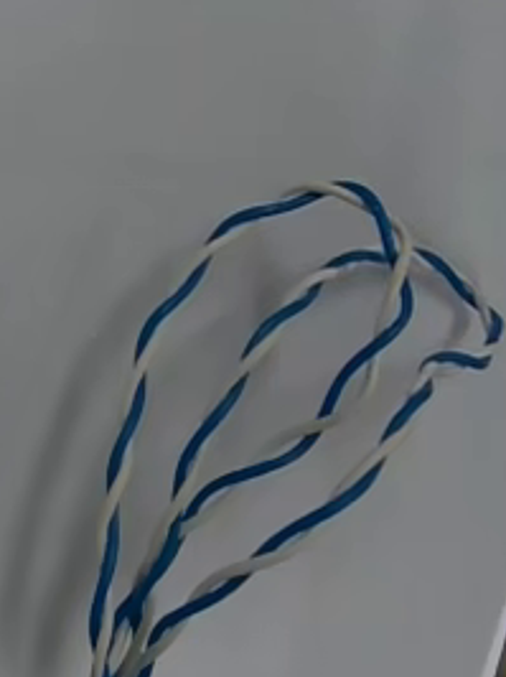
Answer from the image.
point (174,665) distance from viewpoint (cm) = 13
point (395,543) distance to camera (cm) = 13
3D dist point (158,332) to point (321,635) (cm) = 5
point (222,581) distance from lens (cm) = 13
point (179,110) camera depth (cm) = 11
distance between point (222,581) and point (395,543) (cm) = 2
point (321,635) distance from viewpoint (cm) = 13
range to point (158,332) (cm) = 12
